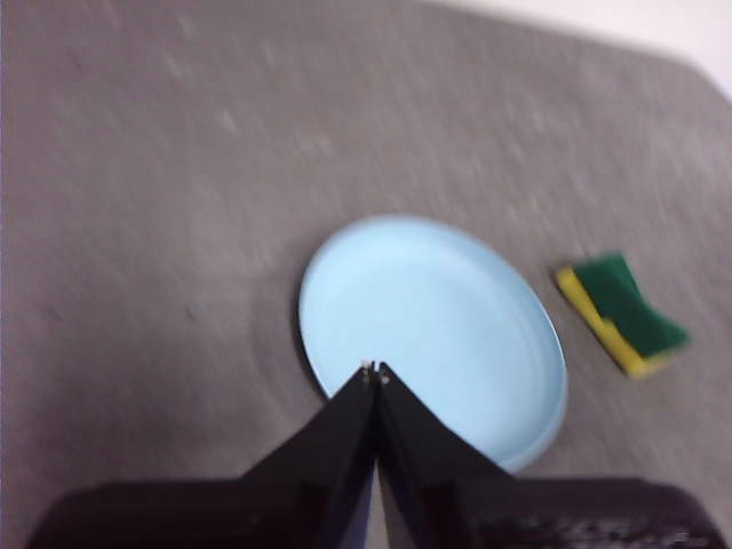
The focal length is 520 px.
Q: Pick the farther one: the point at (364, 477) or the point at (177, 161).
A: point at (177, 161)
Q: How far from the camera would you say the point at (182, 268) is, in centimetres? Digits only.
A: 34.3
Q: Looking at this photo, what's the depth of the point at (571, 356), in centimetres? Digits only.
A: 42.9
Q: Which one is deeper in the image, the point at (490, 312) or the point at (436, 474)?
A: point at (490, 312)
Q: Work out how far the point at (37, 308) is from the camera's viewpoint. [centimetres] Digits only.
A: 29.5
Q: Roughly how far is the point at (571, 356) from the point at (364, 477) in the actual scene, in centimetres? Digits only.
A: 36.2
